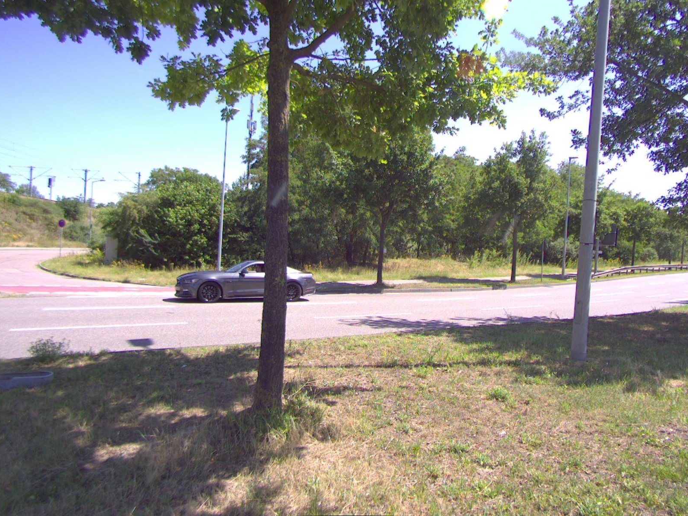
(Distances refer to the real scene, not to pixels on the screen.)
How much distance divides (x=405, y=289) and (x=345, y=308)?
30.0ft

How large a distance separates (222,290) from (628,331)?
1093 centimetres

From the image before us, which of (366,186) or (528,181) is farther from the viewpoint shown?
(528,181)

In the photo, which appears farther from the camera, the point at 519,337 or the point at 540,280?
the point at 540,280

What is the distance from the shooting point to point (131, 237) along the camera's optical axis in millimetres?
27016

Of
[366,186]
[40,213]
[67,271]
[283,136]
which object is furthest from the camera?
[40,213]

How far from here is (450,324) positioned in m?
9.57

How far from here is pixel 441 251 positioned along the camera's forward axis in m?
42.6

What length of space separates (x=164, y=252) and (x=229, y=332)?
20242 mm

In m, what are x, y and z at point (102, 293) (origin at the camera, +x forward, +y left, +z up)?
(14.13, 7.97, -1.14)

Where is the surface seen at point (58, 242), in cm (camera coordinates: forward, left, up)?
(5009, 3326, 169)

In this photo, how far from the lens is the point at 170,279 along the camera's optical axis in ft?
69.0

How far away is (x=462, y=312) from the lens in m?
11.6

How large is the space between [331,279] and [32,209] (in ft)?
163

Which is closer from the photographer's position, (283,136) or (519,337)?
(283,136)

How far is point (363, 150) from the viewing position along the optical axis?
4.41 m

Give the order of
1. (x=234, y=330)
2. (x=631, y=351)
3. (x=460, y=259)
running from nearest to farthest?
(x=631, y=351)
(x=234, y=330)
(x=460, y=259)

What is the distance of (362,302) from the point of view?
1413cm

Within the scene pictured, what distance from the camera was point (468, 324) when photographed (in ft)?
28.1

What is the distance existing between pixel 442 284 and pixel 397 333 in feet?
50.7

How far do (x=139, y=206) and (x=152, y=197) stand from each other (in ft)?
4.11

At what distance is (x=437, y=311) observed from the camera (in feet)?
39.2

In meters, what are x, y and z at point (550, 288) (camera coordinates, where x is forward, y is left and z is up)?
(22.02, -10.83, -1.56)
